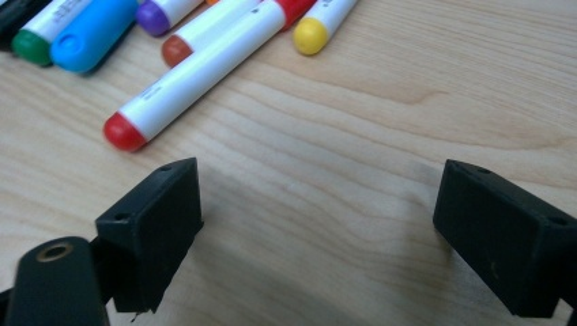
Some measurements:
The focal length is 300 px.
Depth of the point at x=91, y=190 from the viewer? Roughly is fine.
0.11 m, roughly.
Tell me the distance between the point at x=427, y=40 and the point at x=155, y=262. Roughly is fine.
Close to 0.15 m.
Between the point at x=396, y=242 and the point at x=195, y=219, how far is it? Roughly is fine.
About 0.07 m.
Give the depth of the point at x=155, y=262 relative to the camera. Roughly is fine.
I'd estimate 0.07 m.
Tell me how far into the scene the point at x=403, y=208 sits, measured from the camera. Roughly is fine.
The camera is 0.10 m from the point at x=403, y=208.
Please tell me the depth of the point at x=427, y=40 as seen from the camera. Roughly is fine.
That's 0.14 m.
